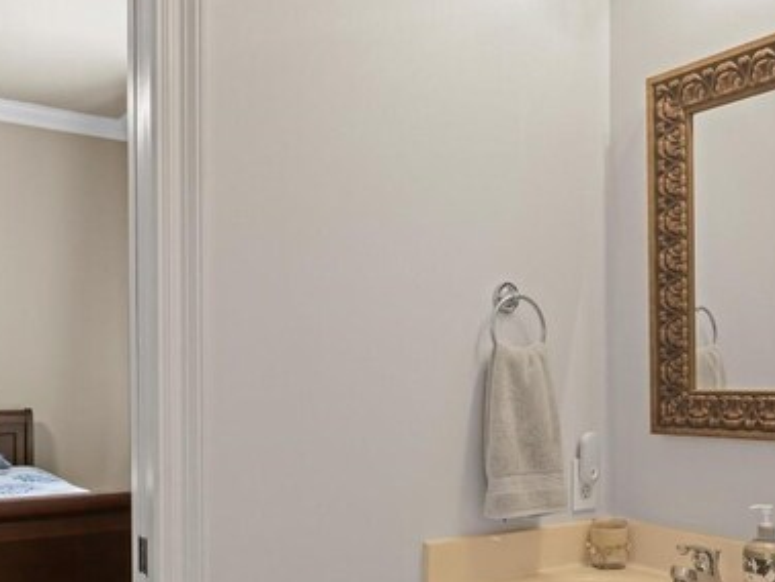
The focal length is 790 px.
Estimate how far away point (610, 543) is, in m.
1.738
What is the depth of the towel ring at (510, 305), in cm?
168.3
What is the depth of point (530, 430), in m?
1.609
